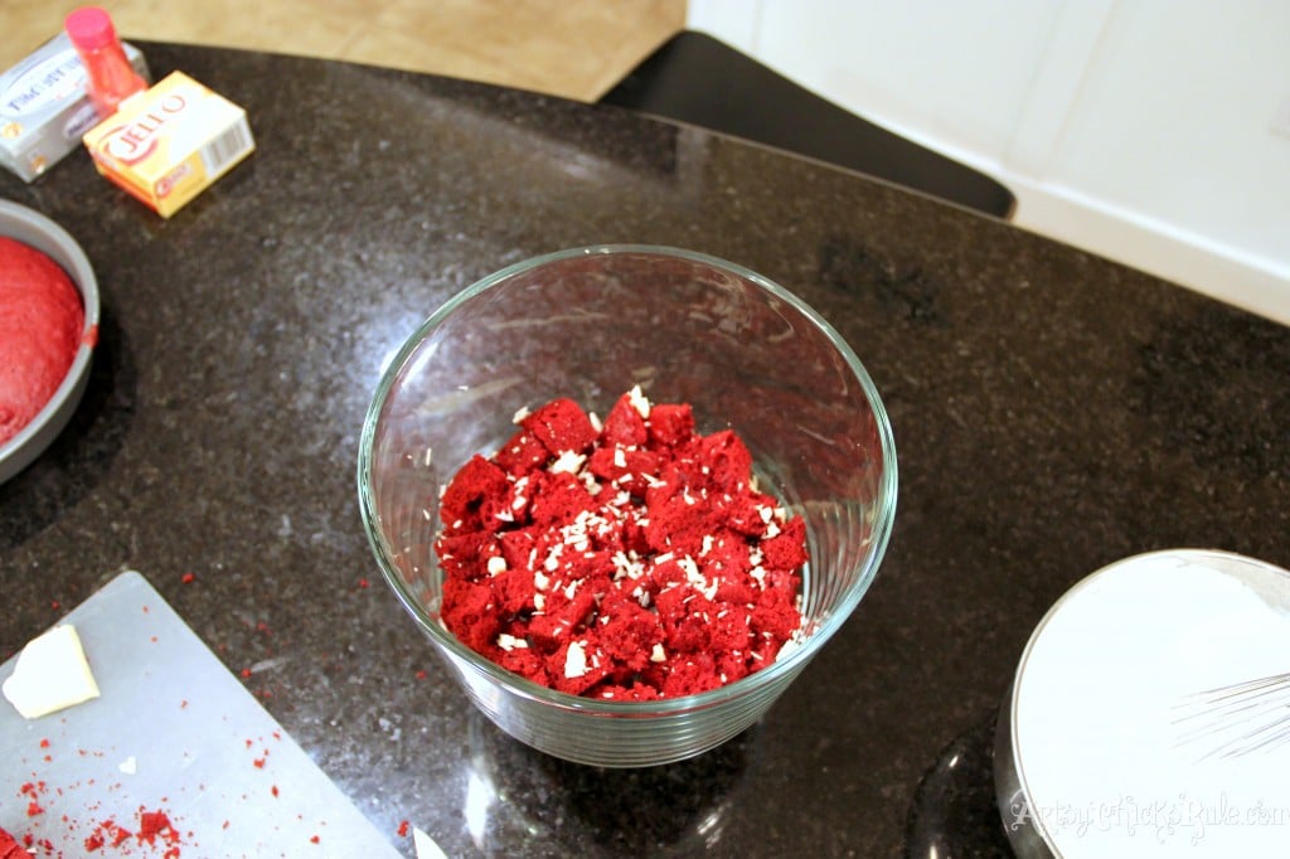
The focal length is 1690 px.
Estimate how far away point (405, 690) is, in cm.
73.5
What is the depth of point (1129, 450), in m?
0.809
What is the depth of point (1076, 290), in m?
0.862
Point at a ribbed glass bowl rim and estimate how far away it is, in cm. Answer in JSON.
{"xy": [659, 704], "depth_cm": 62.4}
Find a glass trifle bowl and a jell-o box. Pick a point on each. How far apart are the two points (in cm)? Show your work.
Glass trifle bowl: at (593, 365), depth ≈ 79.7 cm
Jell-o box: at (170, 142), depth ≈ 85.4 cm
Offset in the image plane ≈ 24.4 cm
Depth offset = 85.4 - 79.7 = 5.7 cm
Distance = √(offset in the image plane² + depth offset²) = √(24.4² + 5.7²) = 25.1 cm
